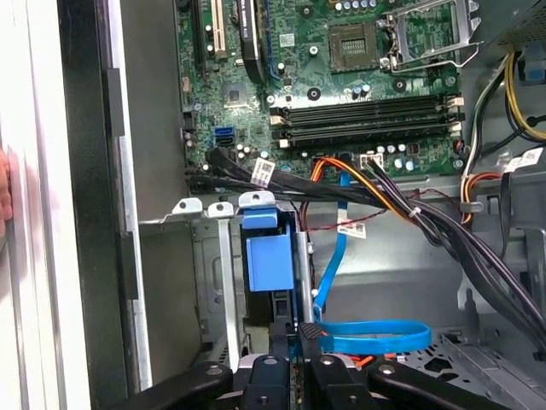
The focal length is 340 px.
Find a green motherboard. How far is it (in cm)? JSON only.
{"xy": [322, 46], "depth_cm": 29.9}
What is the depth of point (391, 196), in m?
0.244
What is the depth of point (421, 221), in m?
0.236
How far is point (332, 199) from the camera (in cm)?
24.6
